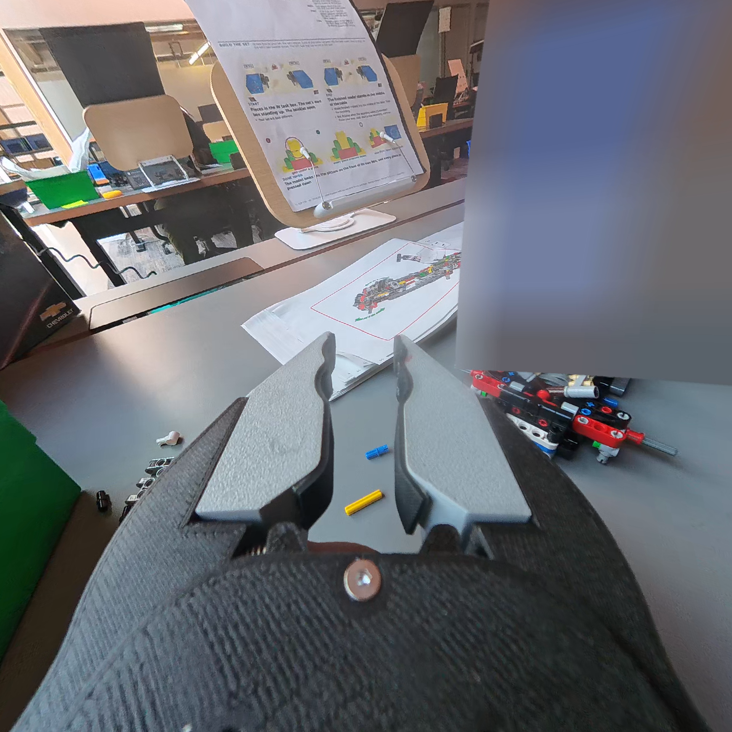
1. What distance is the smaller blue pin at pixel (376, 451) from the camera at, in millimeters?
About 205 mm
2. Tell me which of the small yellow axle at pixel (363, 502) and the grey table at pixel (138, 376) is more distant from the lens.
The grey table
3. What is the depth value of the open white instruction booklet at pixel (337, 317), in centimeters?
About 34.5 cm
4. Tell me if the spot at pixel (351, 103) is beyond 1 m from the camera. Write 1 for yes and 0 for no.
0
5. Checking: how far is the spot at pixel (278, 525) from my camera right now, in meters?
About 0.060 m
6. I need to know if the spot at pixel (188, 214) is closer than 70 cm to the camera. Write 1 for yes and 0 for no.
0
